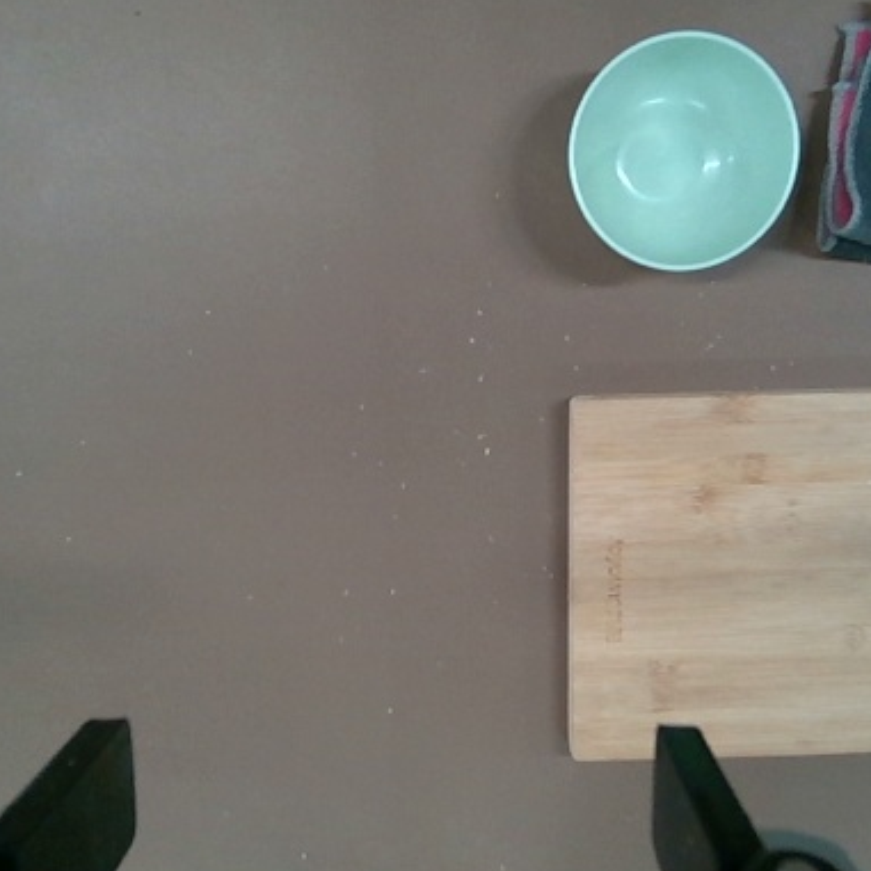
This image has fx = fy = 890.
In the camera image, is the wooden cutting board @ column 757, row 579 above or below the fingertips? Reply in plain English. In the camera image, the wooden cutting board @ column 757, row 579 is above the fingertips.
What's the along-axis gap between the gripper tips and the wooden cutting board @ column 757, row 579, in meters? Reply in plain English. Moving straight along its axis, the tool tip reaches the level of the wooden cutting board @ column 757, row 579 after 0.369 m.
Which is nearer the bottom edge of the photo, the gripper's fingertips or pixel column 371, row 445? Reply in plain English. The gripper's fingertips are closer to the bottom edge than pixel column 371, row 445.
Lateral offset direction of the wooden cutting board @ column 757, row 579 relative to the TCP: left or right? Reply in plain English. The wooden cutting board @ column 757, row 579 lies to the gripper's right.
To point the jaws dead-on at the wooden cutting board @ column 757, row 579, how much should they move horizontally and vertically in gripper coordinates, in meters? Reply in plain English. To line the gripper up with the wooden cutting board @ column 757, row 579 in its own frame, it should move 0.196 m right and 0.079 m down.
